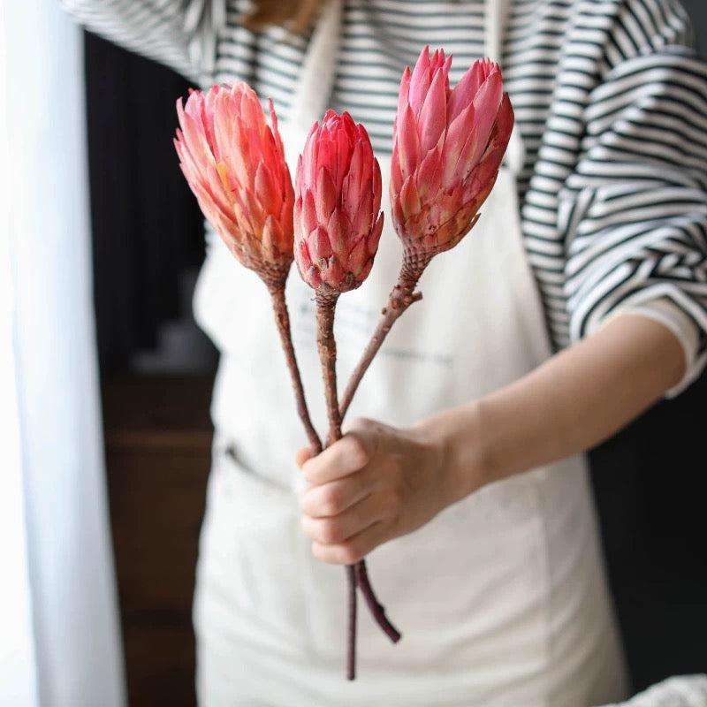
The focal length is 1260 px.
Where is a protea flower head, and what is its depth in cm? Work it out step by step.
Location: (444, 151)
Edges: (423, 266), (476, 61)
Size in the image = sqrt((476 - 423)^2 + (266 - 61)^2) = 212 px
Physical size ≈ 12.5 cm
Distance = focal length * physical size / size in the image = 1260 * 12.5 / 212 = 74.3 cm
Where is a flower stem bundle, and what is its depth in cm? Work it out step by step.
Location: (346, 210)
Edges: (346, 674), (426, 47)
Size in the image = sqrt((426 - 346)^2 + (674 - 47)^2) = 632 px
Physical size ≈ 37.9 cm
Distance = focal length * physical size / size in the image = 1260 * 37.9 / 632 = 75.6 cm
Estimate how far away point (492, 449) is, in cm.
101.3
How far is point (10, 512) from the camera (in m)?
1.00
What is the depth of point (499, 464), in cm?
102.2
